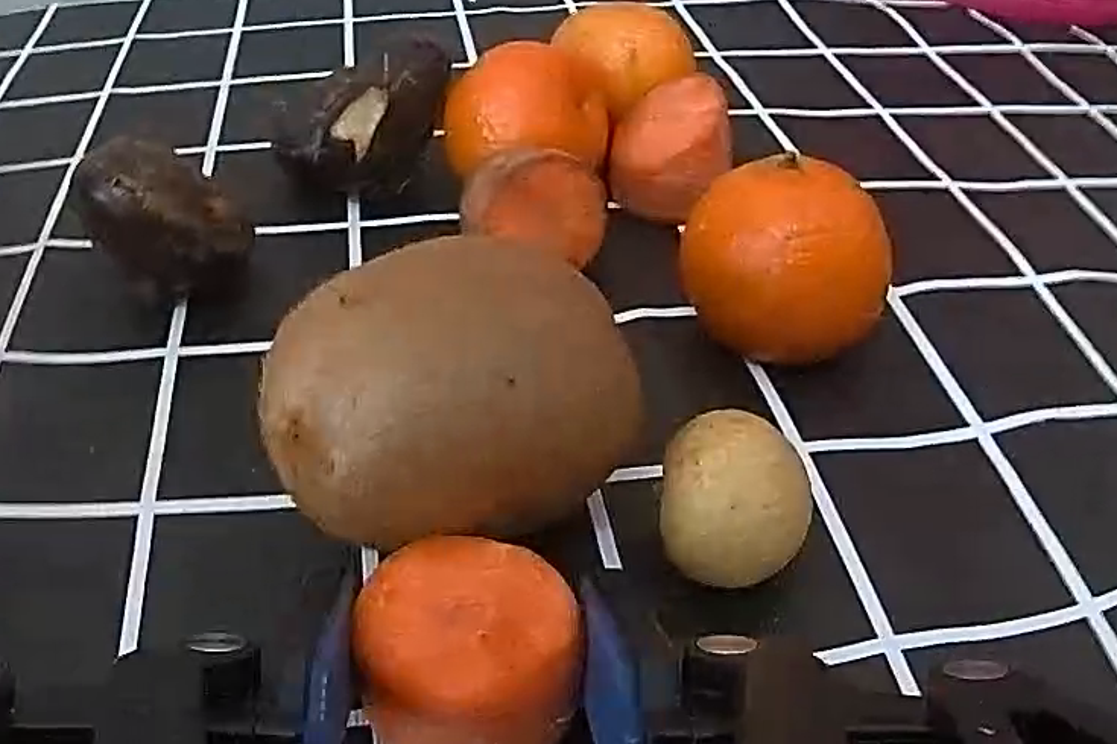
Q1. Suppose the picture is drawn on a screen starting at its top row. Which shows up first, the brown kiwi at (450, 389) or the orange carrot chunk at (467, 661)?
A: the brown kiwi B: the orange carrot chunk
A1. A: the brown kiwi

Q2. Suppose the gripper picks items starting from the bottom of the frame and working up. Which of the orange carrot chunk at (467, 661) or the small yellowish-green round fruit at (734, 498) does it pick second?
A: the small yellowish-green round fruit B: the orange carrot chunk
A2. A: the small yellowish-green round fruit

Q3. To grab the small yellowish-green round fruit at (734, 498) from the side while staying clear of the orange carrot chunk at (467, 661), approach from its left or right side, camera's view?
A: left B: right
A3. B: right

Q4. Suppose a tracker confused the two and placed the brown kiwi at (450, 389) at the small yellowish-green round fruit at (734, 498)'s location. In the image, is its error toward the right or left?
A: right B: left
A4. A: right

